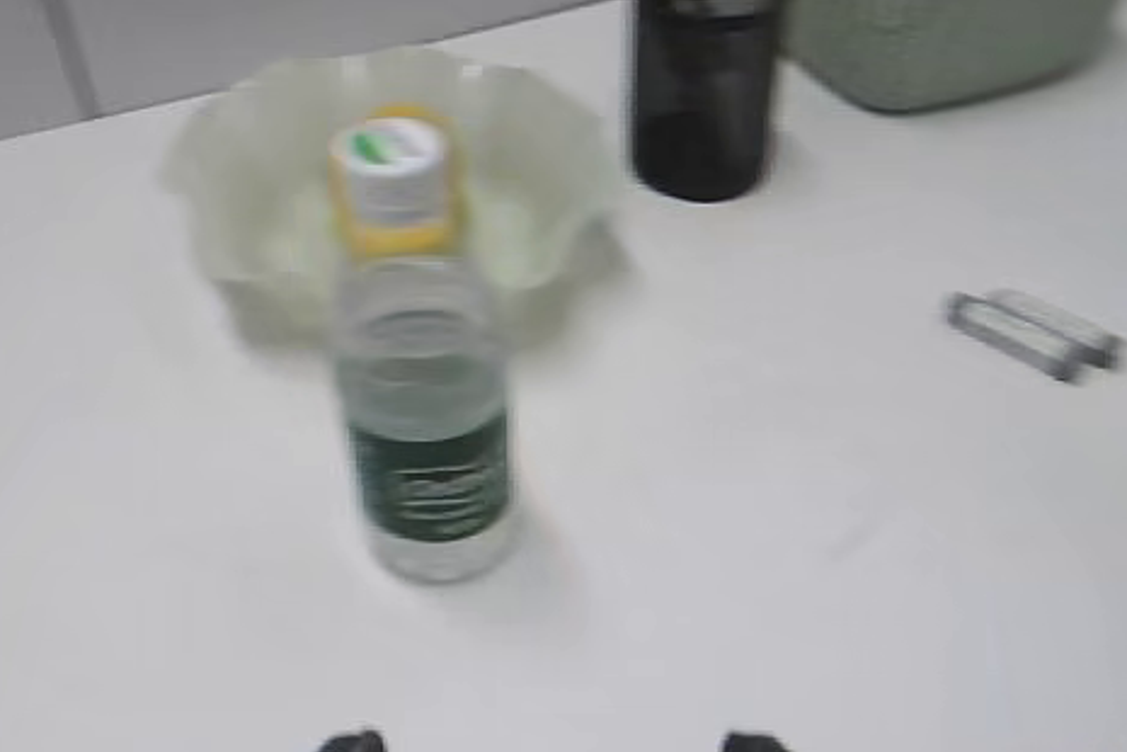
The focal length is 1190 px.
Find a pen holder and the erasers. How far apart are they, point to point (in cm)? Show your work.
Pen holder: pixel (708, 107), depth ≈ 58.9 cm
Erasers: pixel (1036, 331), depth ≈ 54.5 cm
Gap in the image plane ≈ 18.3 cm
Depth gap = 58.9 - 54.5 = 4.4 cm
Total distance = √(gap in the image plane² + depth gap²) = √(18.3² + 4.4²) = 18.8 cm
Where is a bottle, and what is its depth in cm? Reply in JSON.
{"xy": [430, 399], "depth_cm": 37.9}
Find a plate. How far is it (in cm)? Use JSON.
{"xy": [267, 180], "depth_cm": 59.3}
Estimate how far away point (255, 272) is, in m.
0.540
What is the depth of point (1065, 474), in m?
0.486
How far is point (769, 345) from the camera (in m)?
0.542
